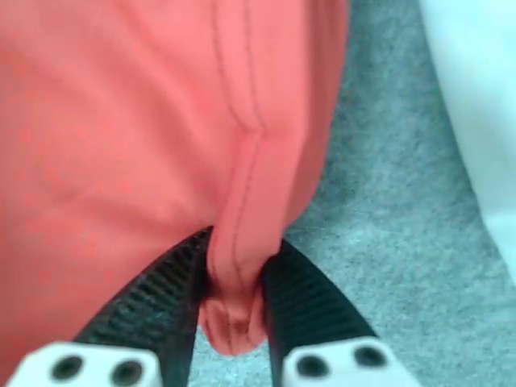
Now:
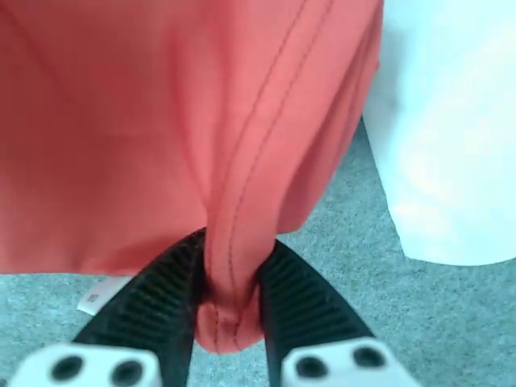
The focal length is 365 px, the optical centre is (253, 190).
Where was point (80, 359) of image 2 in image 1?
on the gripper
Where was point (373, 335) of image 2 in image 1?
on the gripper
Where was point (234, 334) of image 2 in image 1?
moved
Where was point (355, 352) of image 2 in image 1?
on the gripper
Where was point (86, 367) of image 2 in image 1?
on the gripper
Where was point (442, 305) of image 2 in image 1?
out of view
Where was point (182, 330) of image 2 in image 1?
on the gripper
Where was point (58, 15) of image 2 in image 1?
out of view
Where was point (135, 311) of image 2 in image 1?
on the gripper
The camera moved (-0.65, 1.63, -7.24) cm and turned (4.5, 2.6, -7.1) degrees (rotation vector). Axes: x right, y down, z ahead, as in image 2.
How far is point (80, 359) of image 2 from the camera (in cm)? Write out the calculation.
Match in image 1: it moves with the camera, so can't triangulate
Depth: about 7.5 cm
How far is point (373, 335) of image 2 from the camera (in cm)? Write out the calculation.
Match in image 1: it moves with the camera, so can't triangulate
Depth: about 8.4 cm
